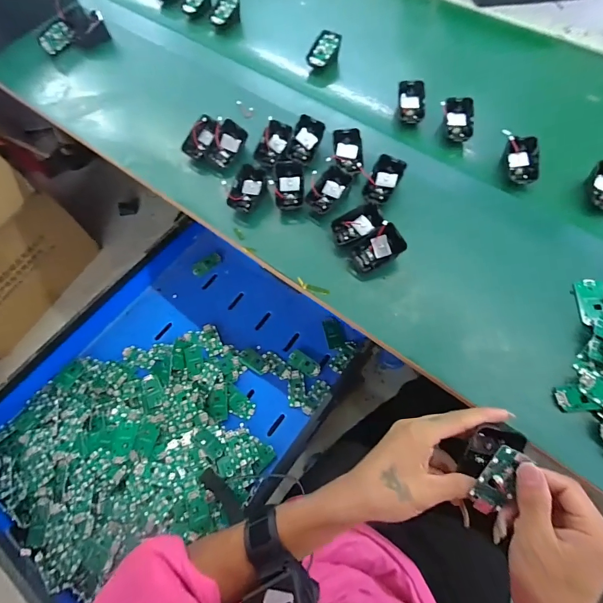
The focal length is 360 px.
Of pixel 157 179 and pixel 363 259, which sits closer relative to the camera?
pixel 363 259

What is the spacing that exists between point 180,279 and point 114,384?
23.7cm

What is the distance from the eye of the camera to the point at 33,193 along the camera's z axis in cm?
96.3

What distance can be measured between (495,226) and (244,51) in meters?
0.601

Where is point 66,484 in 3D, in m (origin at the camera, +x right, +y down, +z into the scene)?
(-0.365, 0.284, 0.563)

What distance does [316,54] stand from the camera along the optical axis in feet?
2.139

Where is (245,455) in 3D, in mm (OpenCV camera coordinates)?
(-94, 257, 605)

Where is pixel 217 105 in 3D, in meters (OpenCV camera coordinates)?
(-0.153, -0.358, 0.657)

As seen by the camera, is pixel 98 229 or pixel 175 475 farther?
pixel 98 229

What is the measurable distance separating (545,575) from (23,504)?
2.241 feet

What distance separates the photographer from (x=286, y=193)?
534 mm

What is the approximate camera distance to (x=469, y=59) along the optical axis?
725 millimetres

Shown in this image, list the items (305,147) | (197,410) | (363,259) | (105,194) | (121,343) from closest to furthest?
(363,259)
(305,147)
(197,410)
(121,343)
(105,194)

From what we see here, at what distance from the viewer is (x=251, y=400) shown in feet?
2.154

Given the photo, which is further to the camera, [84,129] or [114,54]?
[114,54]

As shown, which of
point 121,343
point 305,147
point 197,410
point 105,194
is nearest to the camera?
point 305,147

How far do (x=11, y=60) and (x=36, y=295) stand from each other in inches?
29.91

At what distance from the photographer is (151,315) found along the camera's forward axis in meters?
0.724

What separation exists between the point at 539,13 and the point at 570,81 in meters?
0.213

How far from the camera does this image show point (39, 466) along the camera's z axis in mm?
579

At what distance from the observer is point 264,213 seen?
1.799 ft

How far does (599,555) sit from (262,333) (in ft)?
1.793

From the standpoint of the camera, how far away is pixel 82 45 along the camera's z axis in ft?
2.385
